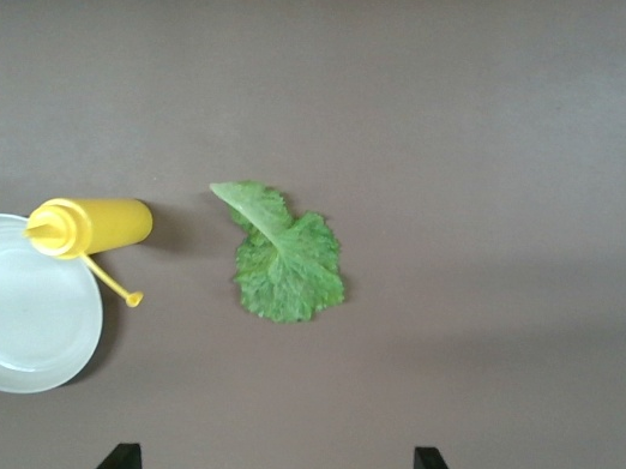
Input: Which sideways nudge to the yellow squeeze bottle at (65, 227) is the risky one with the green lettuce leaf nearby, right or left from the camera's view?
Output: right
Input: A curtain drawn sideways across the camera's view hides the green lettuce leaf sooner than the yellow squeeze bottle at (65, 227). Was it drawn from the right or left?
Output: right
